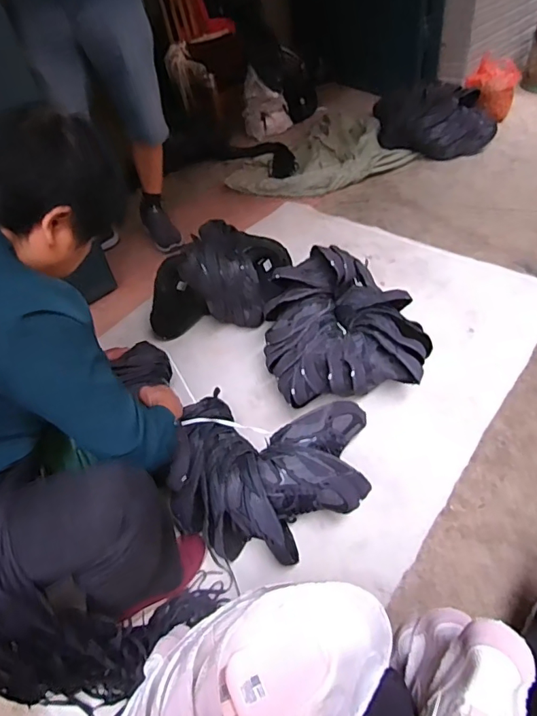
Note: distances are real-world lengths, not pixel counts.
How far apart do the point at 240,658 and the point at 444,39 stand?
2.793m

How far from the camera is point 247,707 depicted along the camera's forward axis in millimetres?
493

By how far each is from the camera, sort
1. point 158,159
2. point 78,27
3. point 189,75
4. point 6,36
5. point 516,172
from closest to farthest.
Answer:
point 6,36, point 78,27, point 158,159, point 516,172, point 189,75

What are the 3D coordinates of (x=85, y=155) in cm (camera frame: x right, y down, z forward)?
(-25.9, -28.5, 68.1)

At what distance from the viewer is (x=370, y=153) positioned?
2.022 m

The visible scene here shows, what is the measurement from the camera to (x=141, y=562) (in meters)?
0.640

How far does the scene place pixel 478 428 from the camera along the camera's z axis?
3.778 ft

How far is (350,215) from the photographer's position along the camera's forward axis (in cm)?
185.7

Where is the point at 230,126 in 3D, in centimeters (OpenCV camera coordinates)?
(-19.7, -121.4, 252.3)

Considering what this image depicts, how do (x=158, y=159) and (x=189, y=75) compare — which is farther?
(x=189, y=75)

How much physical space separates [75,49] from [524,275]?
4.829ft

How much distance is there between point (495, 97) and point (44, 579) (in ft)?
9.023

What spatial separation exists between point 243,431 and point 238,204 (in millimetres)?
1229

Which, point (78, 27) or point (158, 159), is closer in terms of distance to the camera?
point (78, 27)

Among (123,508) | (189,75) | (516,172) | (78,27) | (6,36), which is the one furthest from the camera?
(189,75)

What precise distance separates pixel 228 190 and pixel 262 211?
0.748 feet

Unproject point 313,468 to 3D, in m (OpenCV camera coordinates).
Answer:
(0.088, 0.216, 0.942)

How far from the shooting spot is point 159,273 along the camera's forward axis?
144.6cm

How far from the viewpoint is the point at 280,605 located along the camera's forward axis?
0.527 metres

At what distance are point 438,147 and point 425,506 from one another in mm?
1680

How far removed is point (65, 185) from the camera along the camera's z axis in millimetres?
667

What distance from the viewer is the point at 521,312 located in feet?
4.620

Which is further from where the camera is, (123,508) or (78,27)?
(78,27)
